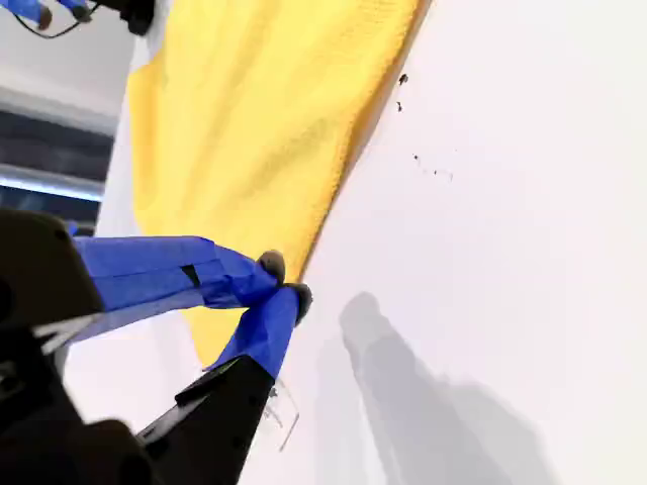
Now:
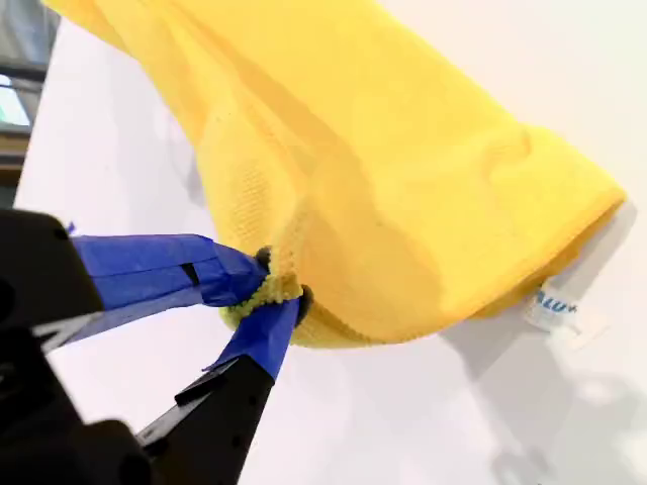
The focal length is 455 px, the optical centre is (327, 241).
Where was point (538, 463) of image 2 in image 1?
out of view
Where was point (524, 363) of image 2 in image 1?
hidden
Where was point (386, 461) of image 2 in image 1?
out of view
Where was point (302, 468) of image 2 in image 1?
out of view
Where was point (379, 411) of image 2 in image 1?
out of view
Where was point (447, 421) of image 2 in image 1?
out of view
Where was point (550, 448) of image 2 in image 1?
out of view
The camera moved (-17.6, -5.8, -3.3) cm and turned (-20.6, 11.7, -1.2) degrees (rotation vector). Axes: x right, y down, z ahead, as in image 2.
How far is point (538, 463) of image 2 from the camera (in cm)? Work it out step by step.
Same point in image 1: out of view, so can't triangulate
Estimated depth ≈ 21.7 cm
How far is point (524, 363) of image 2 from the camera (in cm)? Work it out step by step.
Same point in image 1: hidden, so can't triangulate
Estimated depth ≈ 21.8 cm
